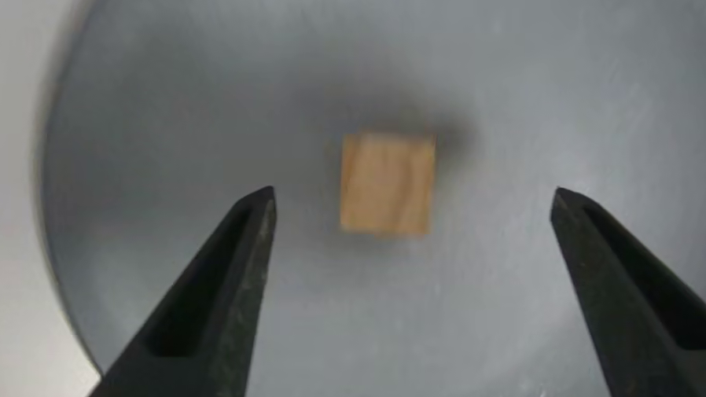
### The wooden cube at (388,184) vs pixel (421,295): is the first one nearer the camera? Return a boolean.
True

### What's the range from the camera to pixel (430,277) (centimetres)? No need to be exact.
I'd say 19 cm.

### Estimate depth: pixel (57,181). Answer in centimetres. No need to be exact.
I'd estimate 19 cm.

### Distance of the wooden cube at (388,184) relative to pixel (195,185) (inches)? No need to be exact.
It comes to 3 in.

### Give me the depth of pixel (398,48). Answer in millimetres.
172 mm or so.

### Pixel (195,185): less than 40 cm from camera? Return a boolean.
True

